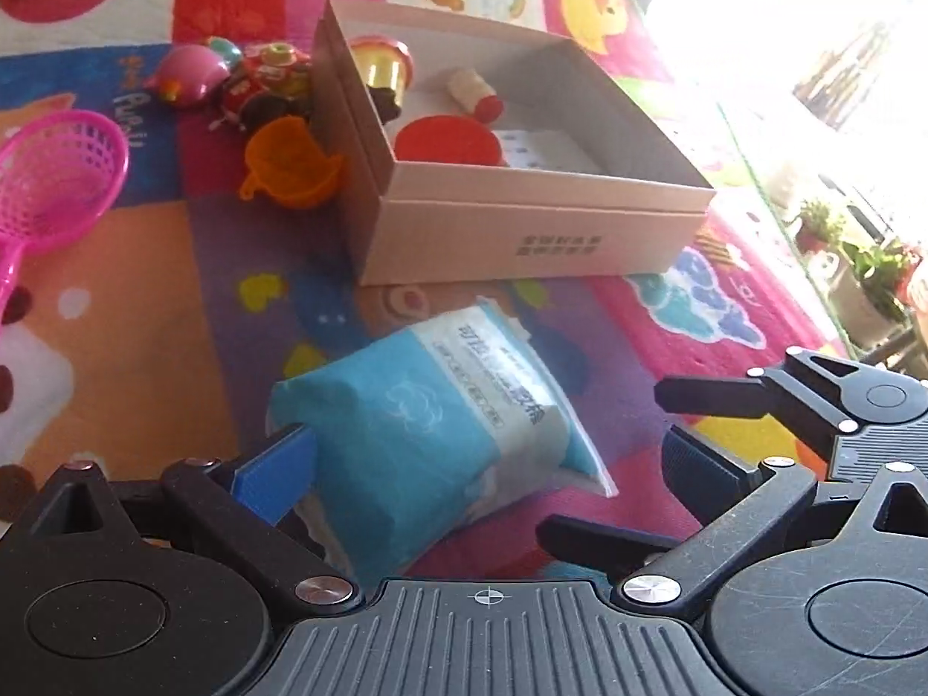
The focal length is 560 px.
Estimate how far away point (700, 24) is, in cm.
232.5
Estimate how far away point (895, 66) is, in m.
1.371
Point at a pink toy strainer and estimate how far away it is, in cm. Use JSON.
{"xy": [53, 180], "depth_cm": 20.9}
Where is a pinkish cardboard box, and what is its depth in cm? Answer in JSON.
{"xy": [615, 200], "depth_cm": 27.0}
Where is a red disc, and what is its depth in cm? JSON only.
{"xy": [453, 140], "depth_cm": 31.7}
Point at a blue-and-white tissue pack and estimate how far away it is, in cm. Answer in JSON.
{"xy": [437, 425], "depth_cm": 15.6}
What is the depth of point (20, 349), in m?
0.163
